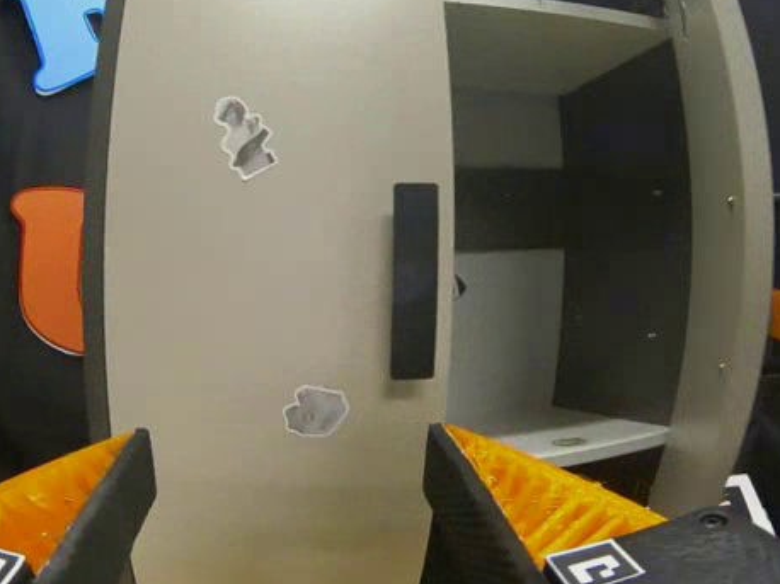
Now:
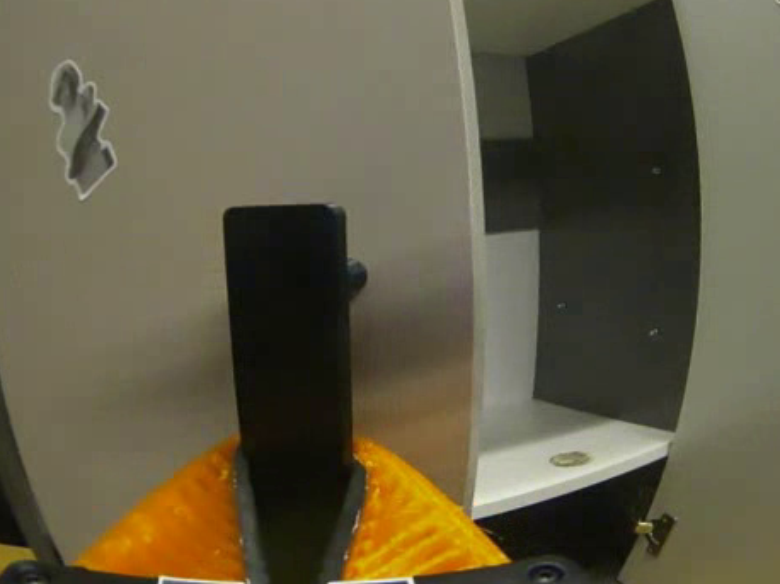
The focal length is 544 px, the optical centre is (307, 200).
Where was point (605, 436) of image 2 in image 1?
[608, 425]
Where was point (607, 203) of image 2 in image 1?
[618, 222]
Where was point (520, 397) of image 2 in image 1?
[540, 394]
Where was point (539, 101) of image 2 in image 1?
[568, 135]
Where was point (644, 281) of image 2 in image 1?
[647, 291]
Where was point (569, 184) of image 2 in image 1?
[588, 207]
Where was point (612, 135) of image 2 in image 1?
[623, 163]
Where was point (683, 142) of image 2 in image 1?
[680, 167]
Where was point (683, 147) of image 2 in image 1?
[679, 171]
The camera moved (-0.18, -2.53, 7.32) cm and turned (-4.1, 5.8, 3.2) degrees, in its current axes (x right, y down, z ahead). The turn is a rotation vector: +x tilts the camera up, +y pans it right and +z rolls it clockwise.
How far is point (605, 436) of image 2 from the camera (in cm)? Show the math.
In image 1: (608, 425)
Lens distortion: too large to triangulate
Estimated depth ~ 34.4 cm
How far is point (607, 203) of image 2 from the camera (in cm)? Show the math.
In image 1: (618, 222)
Lens distortion: too large to triangulate
Estimated depth ~ 37.1 cm
